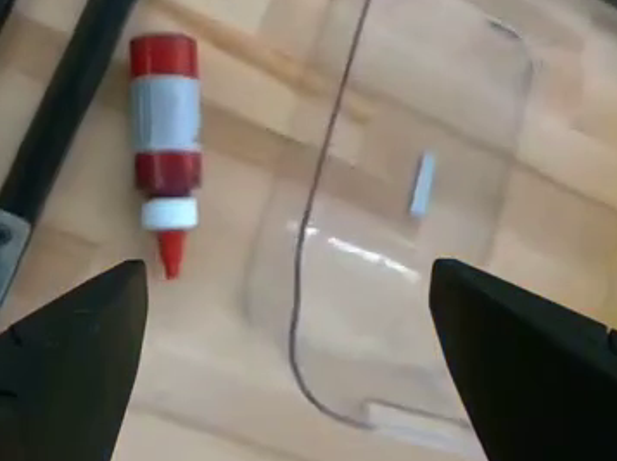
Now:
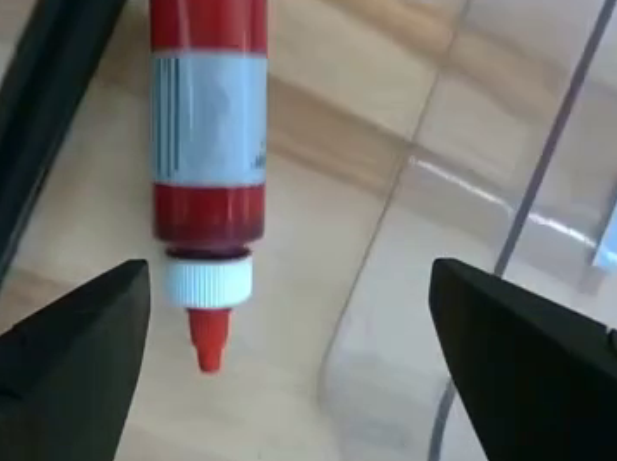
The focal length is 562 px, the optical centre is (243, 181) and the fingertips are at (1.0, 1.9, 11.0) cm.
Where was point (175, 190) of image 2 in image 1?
[147, 156]
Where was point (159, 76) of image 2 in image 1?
[136, 92]
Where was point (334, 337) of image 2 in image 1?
[250, 266]
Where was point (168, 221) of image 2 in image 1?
[142, 176]
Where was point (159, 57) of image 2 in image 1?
[135, 82]
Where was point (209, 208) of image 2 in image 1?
[167, 165]
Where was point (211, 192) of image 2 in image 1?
[169, 156]
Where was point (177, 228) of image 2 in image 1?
[148, 179]
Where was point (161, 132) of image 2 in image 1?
[139, 123]
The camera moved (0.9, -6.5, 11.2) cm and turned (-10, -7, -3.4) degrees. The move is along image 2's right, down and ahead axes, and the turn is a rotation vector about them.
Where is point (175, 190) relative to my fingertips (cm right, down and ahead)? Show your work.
Same point in image 1: (147, 156)
Lens distortion: small
Without the rotation = (147, 156) rotated by (10, 7, 3.4) degrees = (220, 53)
Parallax in y = 53 - 190 = -137 px
Pixels from centre = 53 - 181 = -128 px
Depth = (focal length × move down - pixels from centre × move ahead) / parallax = (562 × (-6.5) - (-128) × 11.2) / (-137) = (-3653 - (-1433.6)) / (-137) = -2219.4 / (-137) = 16.2 cm
Right of the camera = (x - centre x) × depth / focal length = (175 - 243) × 16.2 / 562 = -2.0 cm
Down from the camera = (y - centre y) × depth / focal length = (190 - 181) × 16.2 / 562 = 0.3 cm
From the fingertips = (right, down, depth) - fingertips = (-2.0, 0.3, 16.2) - (1.0, 1.9, 11.0) = (-3.0, -1.6, 5.2) cm
Between the fingers? no
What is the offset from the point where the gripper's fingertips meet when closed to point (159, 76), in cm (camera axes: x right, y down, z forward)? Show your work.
Same point in image 1: (136, 92)
Lens distortion: small
Without the rotation = (136, 92) rotated by (10, 7, 3.4) degrees = (211, -15)
Parallax in y = -15 - 76 = -91 px
Pixels from centre = -15 - 181 = -196 px
Depth = (focal length × move down - pixels from centre × move ahead) / parallax = (562 × (-6.5) - (-196) × 11.2) / (-91) = (-3653 - (-2195.2)) / (-91) = -1457.8 / (-91) = 16.0 cm
Right of the camera = (x - centre x) × depth / focal length = (159 - 243) × 16.0 / 562 = -2.4 cm
Down from the camera = (y - centre y) × depth / focal length = (76 - 181) × 16.0 / 562 = -3.0 cm
From the fingertips = (right, down, depth) - fingertips = (-2.4, -3.0, 16.0) - (1.0, 1.9, 11.0) = (-3.4, -4.9, 5.0) cm
Between the fingers? no
